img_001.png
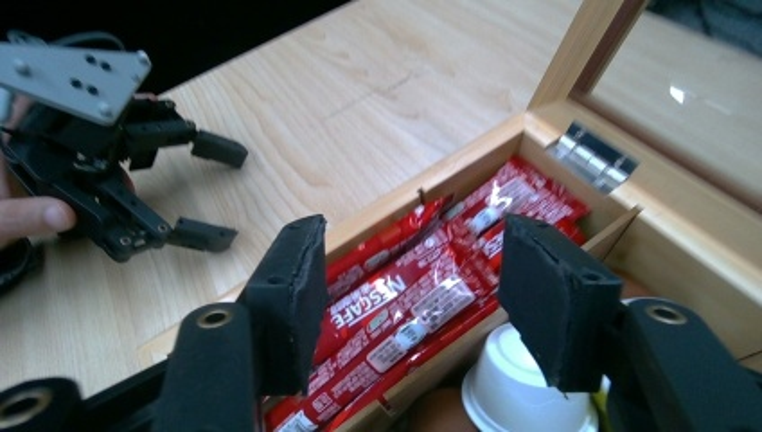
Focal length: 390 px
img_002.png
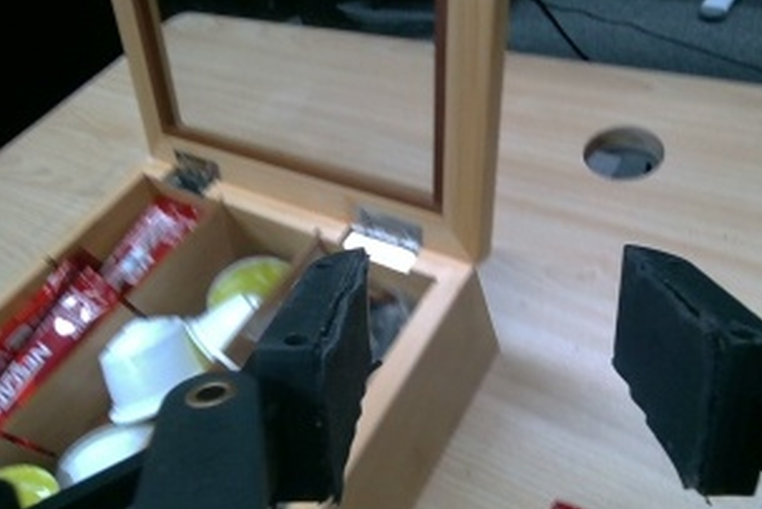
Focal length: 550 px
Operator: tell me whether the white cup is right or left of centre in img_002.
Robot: Left
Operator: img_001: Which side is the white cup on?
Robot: Right
